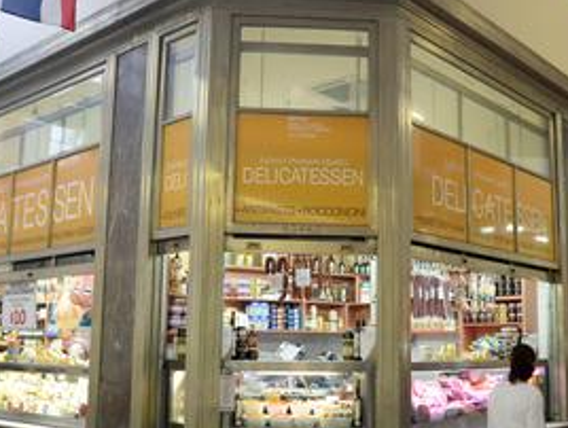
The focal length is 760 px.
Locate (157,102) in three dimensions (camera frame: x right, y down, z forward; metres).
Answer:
(-0.95, -0.83, 5.67)

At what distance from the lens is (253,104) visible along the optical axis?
5.37m

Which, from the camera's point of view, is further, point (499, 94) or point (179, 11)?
point (499, 94)

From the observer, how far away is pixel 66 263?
6309 mm

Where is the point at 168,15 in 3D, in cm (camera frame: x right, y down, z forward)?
(-88, -149, 571)

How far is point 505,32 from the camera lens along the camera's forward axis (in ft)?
22.0

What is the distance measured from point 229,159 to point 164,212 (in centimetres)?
65

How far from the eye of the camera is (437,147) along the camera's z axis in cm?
594

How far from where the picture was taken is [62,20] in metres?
5.37

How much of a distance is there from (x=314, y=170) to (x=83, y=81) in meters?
2.43

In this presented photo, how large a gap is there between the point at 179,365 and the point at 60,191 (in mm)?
2131

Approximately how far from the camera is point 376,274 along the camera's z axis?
5.20 meters

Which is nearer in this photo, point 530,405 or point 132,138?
point 530,405

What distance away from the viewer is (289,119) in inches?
210

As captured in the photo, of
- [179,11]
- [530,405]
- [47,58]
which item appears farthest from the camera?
[47,58]

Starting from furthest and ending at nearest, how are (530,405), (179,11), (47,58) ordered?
(47,58)
(179,11)
(530,405)

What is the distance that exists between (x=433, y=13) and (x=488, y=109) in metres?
1.32

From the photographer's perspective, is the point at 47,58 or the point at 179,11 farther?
the point at 47,58

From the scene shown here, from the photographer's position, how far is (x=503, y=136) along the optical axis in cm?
702

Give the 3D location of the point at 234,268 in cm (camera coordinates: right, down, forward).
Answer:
(-36, 38, 532)

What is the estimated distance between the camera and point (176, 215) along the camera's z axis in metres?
5.32

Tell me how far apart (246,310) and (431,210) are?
1608 mm

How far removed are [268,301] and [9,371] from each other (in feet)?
9.92
